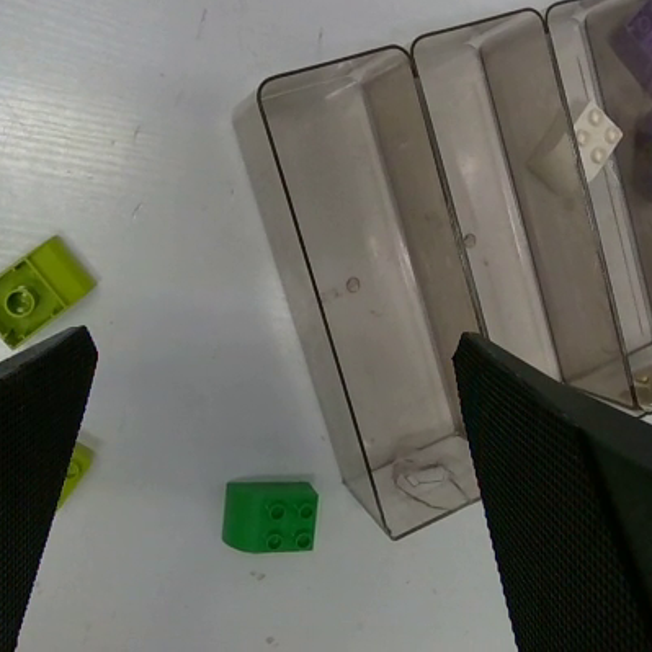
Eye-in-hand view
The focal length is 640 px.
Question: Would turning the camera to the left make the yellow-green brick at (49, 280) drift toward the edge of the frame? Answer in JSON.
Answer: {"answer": "no"}

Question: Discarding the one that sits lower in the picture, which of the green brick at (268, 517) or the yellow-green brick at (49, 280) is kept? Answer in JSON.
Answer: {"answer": "the yellow-green brick"}

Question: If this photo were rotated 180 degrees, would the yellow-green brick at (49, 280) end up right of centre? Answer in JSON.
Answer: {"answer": "yes"}

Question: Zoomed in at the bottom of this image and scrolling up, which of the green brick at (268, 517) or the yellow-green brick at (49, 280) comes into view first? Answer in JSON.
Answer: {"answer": "the green brick"}

